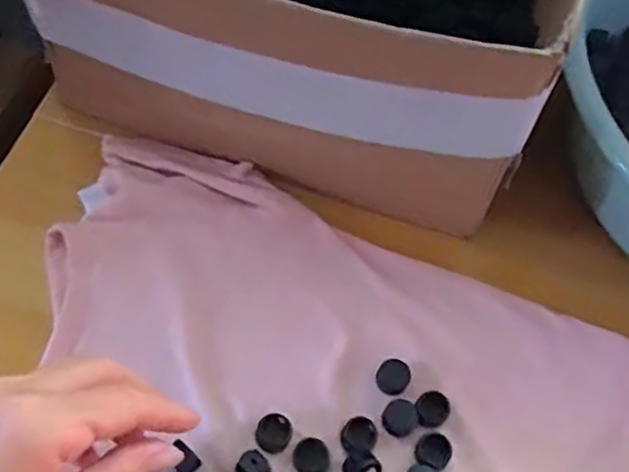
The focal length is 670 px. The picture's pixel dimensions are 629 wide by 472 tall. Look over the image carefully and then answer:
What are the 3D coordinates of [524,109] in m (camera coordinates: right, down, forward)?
(0.094, -0.057, 0.299)

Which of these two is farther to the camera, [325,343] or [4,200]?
[4,200]

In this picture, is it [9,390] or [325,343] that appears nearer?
[9,390]

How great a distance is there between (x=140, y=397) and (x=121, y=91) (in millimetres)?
225

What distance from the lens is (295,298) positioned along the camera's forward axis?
367 mm

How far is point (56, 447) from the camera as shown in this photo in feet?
0.760

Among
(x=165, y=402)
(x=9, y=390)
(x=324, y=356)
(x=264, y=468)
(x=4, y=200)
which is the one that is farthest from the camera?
(x=4, y=200)

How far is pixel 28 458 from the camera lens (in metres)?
0.226

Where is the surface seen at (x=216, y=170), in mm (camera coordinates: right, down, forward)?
(-57, -39, 395)

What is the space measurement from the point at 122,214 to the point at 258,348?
108mm

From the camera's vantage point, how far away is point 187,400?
334mm

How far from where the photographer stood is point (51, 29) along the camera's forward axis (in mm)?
334

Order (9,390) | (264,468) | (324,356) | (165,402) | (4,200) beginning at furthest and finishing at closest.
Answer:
(4,200) > (324,356) > (264,468) > (165,402) > (9,390)

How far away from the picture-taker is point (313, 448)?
0.325m

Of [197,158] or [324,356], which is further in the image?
[197,158]

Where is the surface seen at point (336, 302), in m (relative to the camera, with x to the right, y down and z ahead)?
(0.012, 0.036, 0.367)

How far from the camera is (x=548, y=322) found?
0.367m

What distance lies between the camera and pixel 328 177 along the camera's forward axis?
0.405 meters

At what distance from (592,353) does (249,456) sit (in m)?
0.191

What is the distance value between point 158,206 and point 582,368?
249 millimetres

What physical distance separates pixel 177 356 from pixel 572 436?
207 millimetres

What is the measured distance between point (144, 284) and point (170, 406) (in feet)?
0.317

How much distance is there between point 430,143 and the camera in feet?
1.069
